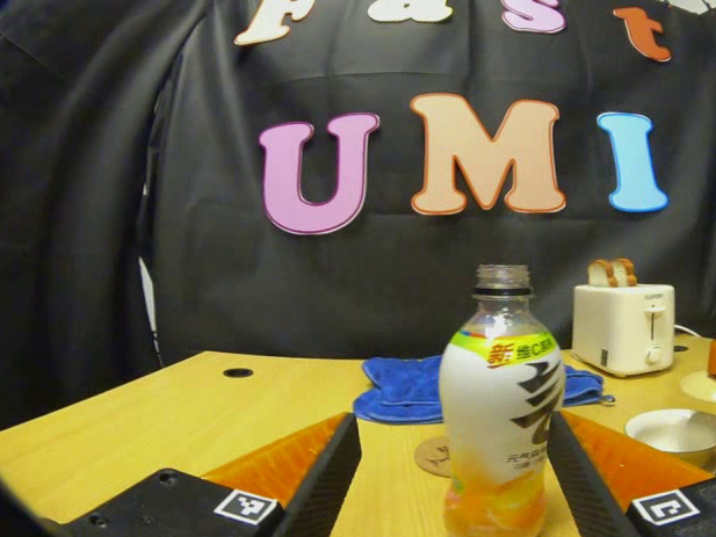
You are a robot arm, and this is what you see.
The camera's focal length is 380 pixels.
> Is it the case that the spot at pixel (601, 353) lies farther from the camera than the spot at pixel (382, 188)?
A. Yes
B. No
B.
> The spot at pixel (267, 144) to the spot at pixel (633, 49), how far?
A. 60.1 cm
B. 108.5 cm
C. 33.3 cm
B.
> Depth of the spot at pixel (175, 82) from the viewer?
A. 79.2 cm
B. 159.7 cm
A.
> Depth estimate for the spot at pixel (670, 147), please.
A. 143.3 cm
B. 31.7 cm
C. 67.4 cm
C.
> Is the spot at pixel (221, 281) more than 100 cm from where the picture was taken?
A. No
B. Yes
A.
